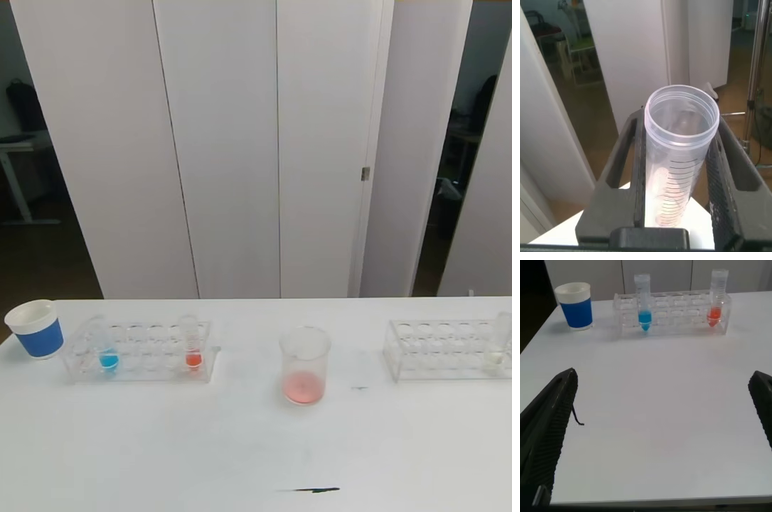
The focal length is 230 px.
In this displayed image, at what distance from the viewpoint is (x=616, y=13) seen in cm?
114.9

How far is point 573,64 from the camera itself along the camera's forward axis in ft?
9.306

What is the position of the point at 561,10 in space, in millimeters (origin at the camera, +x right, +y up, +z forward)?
(-1166, 1607, 3197)

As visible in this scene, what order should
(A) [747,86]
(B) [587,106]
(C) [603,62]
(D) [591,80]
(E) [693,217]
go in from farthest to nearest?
1. (D) [591,80]
2. (B) [587,106]
3. (A) [747,86]
4. (C) [603,62]
5. (E) [693,217]

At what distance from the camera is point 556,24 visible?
3510 millimetres

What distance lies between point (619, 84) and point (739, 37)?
7.844 ft

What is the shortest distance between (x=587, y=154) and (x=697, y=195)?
86.1 centimetres

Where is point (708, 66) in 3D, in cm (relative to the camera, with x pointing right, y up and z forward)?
(52.0, 49.4, 186.1)

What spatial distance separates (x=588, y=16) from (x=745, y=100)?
1.381 m

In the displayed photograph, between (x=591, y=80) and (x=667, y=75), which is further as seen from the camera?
(x=591, y=80)

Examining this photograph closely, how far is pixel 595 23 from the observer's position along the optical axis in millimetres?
1144

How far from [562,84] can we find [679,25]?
1.724 metres

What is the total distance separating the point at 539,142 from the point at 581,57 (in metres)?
2.045

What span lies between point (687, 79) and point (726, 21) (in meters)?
0.512

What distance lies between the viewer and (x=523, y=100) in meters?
0.902

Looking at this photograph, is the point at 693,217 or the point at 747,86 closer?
the point at 693,217

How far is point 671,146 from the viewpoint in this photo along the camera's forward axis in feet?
0.343

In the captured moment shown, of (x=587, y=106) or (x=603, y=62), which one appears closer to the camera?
(x=603, y=62)

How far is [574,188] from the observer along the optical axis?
120.3 centimetres

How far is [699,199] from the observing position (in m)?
1.174

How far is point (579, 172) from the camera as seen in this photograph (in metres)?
1.109

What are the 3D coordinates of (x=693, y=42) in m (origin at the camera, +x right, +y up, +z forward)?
(0.357, 0.623, 1.699)

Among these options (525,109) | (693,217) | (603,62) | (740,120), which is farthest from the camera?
(740,120)
